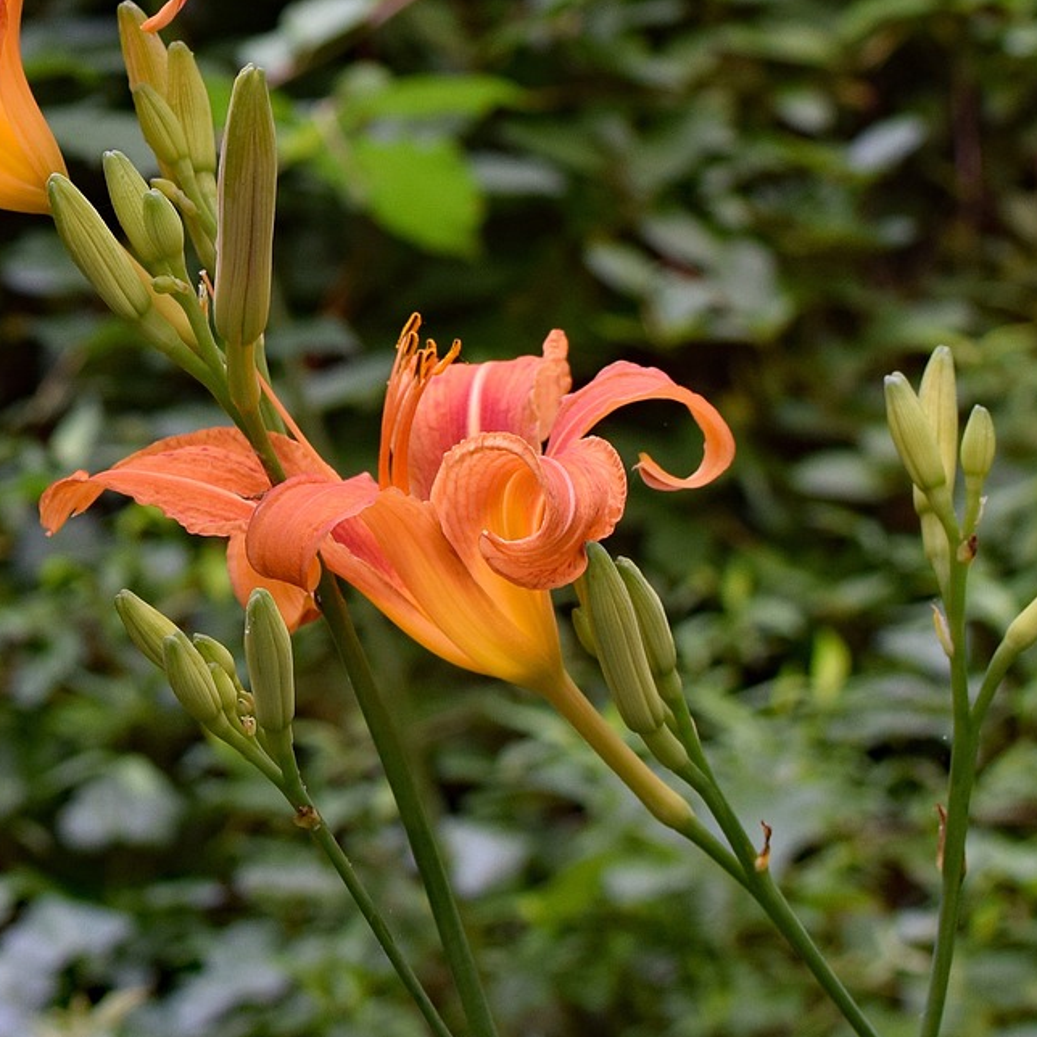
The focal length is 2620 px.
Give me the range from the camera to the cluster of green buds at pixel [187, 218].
427 mm

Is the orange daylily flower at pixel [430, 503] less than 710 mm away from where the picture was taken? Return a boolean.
true

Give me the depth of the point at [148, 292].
405 mm

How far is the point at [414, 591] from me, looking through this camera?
408 mm

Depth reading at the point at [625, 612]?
400 mm

